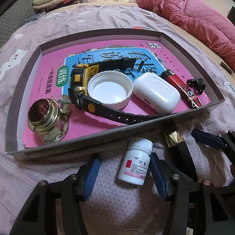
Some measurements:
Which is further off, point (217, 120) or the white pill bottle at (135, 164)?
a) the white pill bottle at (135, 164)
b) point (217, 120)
b) point (217, 120)

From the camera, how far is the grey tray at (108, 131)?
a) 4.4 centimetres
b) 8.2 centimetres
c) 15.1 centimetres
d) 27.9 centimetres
b) 8.2 centimetres

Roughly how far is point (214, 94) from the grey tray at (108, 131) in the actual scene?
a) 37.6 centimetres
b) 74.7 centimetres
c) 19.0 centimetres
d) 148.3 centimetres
c) 19.0 centimetres

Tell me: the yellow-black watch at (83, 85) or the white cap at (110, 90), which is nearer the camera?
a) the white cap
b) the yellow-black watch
b) the yellow-black watch

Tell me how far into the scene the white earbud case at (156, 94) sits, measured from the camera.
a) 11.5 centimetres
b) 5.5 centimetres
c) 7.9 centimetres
a) 11.5 centimetres

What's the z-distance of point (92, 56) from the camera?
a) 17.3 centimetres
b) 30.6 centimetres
a) 17.3 centimetres

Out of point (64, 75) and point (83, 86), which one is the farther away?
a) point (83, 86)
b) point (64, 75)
b) point (64, 75)

